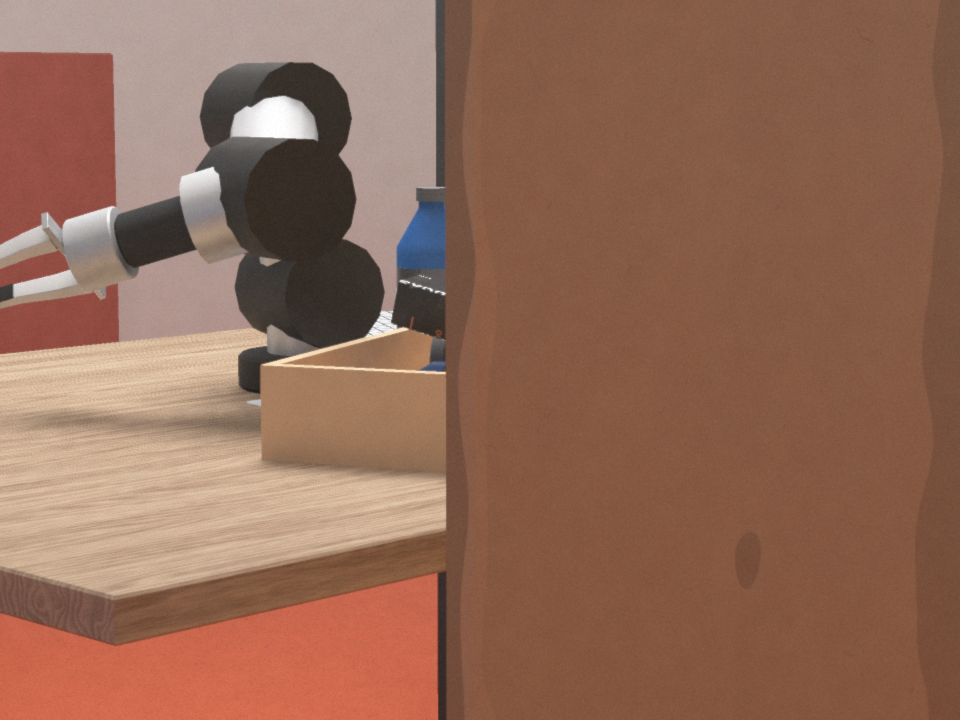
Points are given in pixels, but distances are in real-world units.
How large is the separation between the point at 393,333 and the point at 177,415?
208 mm

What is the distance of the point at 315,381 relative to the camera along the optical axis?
168.5 centimetres

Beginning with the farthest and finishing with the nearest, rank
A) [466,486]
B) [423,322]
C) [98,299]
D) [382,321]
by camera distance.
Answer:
[98,299], [382,321], [423,322], [466,486]

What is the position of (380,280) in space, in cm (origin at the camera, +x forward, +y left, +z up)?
(208.9, 9.5, 7.6)

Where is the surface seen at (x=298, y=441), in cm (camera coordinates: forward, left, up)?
(169.7, 14.1, -6.3)

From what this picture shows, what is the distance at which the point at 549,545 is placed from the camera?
3.513ft

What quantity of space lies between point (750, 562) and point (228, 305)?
433.8 centimetres

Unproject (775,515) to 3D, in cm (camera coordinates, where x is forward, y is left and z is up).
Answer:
(120.7, -16.3, -8.6)

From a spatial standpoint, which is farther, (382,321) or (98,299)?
(98,299)

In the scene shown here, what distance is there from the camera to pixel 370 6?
18.563 ft

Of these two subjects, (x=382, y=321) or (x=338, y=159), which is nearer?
(x=338, y=159)

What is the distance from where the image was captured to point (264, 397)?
1.703 m

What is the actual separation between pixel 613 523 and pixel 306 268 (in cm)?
98.5

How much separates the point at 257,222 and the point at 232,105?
0.241 meters

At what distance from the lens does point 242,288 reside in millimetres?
2121

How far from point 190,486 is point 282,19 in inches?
157.72

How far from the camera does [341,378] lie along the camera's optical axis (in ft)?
5.502

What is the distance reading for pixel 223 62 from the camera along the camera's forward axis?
5.377 m

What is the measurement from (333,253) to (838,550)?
901 mm

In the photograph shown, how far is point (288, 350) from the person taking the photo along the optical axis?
208.6 cm

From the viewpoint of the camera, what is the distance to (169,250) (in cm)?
190.4

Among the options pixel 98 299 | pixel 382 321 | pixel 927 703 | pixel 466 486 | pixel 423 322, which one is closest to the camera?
pixel 466 486

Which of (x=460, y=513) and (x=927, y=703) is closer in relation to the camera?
(x=460, y=513)
